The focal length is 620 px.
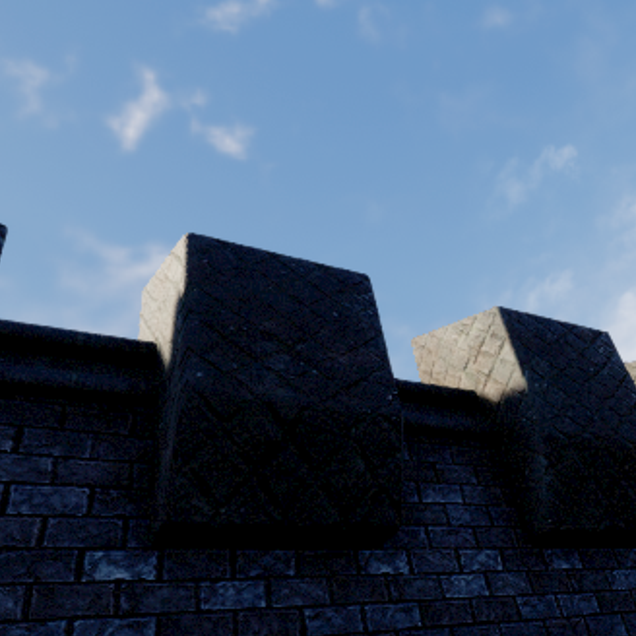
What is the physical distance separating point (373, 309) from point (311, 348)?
68 cm

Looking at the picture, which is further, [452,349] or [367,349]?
[452,349]

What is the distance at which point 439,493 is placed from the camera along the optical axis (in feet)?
13.9

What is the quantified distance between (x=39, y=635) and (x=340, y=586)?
149 centimetres

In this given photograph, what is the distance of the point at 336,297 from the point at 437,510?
5.18 ft

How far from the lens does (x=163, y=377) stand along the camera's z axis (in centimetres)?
369

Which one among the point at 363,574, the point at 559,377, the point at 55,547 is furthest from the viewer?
the point at 559,377

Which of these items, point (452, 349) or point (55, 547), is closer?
point (55, 547)

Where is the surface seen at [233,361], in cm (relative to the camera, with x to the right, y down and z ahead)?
(-45, 24, 352)

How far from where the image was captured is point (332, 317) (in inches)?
160

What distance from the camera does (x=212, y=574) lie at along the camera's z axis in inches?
130

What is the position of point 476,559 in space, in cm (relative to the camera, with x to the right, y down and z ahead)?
(105, 158, 402)

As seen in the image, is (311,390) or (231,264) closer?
(311,390)

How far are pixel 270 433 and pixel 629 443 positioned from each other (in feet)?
9.69

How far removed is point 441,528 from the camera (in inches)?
160

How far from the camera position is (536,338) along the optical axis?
195 inches

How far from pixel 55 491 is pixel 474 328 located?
3378mm

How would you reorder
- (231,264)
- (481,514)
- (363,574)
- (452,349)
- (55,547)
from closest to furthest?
(55,547) < (363,574) < (231,264) < (481,514) < (452,349)

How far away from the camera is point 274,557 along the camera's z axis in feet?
11.5

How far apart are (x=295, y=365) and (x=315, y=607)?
1.31 meters

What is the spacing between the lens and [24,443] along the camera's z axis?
131 inches

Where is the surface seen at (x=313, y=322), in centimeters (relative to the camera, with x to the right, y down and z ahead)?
(-1, 3, 397)

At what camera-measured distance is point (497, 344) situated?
4916 millimetres
